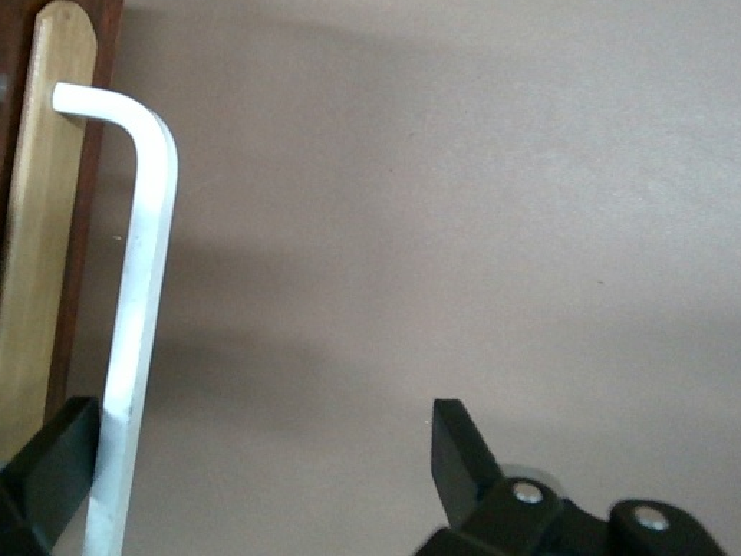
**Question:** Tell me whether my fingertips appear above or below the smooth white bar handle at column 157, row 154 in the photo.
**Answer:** The fingertips appear below the smooth white bar handle at column 157, row 154 in the photo.

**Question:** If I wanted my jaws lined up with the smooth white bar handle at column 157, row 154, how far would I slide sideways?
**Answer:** The TCP must translate sideways to align with the smooth white bar handle at column 157, row 154, by 24 mm to the left.

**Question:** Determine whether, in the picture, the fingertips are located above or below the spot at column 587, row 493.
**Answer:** In the picture, the fingertips are above the spot at column 587, row 493.

